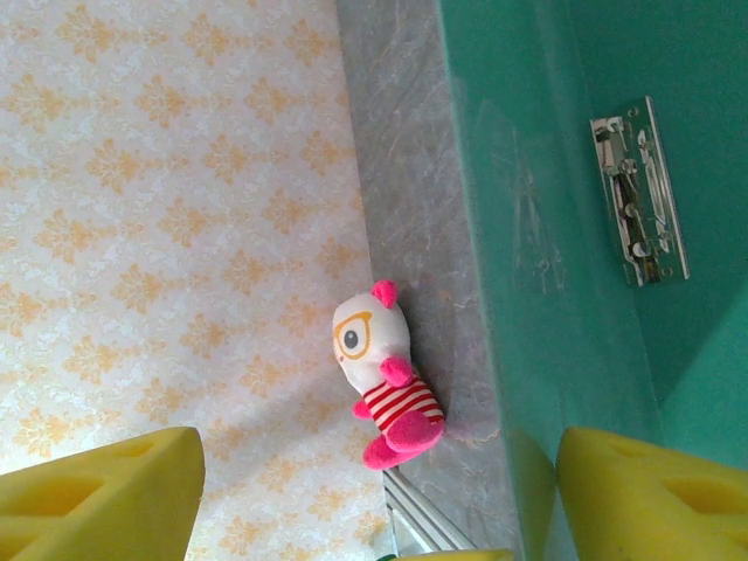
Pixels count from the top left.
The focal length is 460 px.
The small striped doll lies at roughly 19 inches from the camera.
